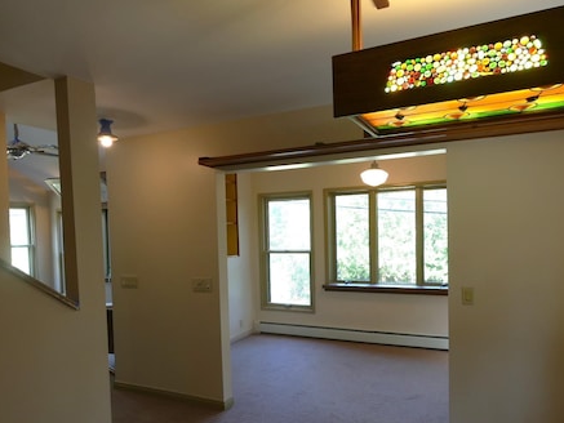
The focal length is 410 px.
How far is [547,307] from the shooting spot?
2.37 meters

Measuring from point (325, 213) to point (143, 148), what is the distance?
8.82 feet

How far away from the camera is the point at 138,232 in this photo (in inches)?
154

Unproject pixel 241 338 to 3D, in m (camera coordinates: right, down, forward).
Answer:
(-0.57, 1.86, 5.85)

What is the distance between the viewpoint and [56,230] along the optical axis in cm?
712

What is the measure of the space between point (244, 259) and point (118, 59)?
4042mm

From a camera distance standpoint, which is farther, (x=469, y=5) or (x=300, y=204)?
(x=300, y=204)

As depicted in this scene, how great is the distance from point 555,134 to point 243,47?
1.86m

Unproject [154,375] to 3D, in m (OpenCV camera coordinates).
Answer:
(-1.21, 1.57, 3.83)

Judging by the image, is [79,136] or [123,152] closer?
[79,136]

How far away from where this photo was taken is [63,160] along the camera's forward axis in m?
2.58

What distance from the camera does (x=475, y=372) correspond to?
255 centimetres

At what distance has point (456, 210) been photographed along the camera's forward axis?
264 centimetres

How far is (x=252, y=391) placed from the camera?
3.91 m

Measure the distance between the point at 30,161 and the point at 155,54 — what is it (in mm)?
5087

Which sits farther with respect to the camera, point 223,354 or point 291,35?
point 223,354

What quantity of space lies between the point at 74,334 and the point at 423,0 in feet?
8.41

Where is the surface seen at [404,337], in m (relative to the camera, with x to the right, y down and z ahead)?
(1.60, 1.65, 5.14)

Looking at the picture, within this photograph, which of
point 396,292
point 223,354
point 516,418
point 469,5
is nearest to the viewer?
point 469,5

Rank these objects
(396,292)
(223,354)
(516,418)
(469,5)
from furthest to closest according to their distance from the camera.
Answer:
(396,292)
(223,354)
(516,418)
(469,5)

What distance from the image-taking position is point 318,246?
5813 mm

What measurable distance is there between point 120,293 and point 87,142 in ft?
6.03

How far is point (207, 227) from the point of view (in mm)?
3595
